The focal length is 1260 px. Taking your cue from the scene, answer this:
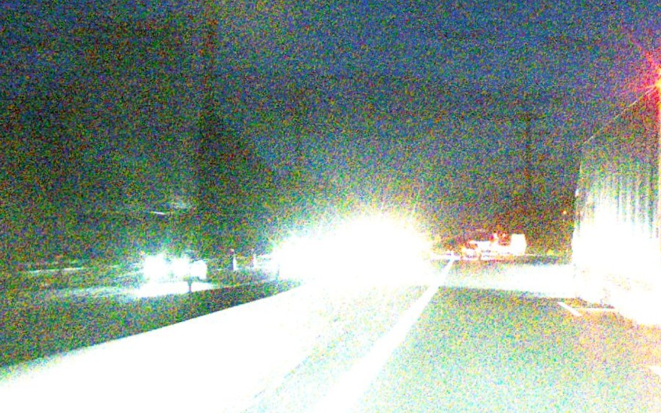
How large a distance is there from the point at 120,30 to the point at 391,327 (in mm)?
11118

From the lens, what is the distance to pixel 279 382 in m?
14.3

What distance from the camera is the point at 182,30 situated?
1428 cm

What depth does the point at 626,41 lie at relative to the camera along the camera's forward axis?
18761mm

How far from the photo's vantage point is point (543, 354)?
17819 mm

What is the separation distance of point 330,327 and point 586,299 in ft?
33.4

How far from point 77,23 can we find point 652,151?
10361mm

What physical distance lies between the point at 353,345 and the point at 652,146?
232 inches

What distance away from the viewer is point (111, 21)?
14362 millimetres

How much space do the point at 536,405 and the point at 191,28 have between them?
5.50 m

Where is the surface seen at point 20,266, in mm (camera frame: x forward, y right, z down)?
(66700, -15504, 2899)

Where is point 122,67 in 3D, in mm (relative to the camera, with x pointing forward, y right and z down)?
(14359, -2257, -1447)

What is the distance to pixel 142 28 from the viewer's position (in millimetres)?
14299

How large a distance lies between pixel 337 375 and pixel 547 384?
8.22 ft

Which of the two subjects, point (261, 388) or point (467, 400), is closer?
point (467, 400)

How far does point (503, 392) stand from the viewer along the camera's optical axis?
517 inches

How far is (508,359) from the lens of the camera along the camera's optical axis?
17061 mm

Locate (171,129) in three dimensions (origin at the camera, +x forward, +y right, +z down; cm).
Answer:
(1425, -172, -80)

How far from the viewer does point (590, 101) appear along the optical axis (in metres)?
18.9
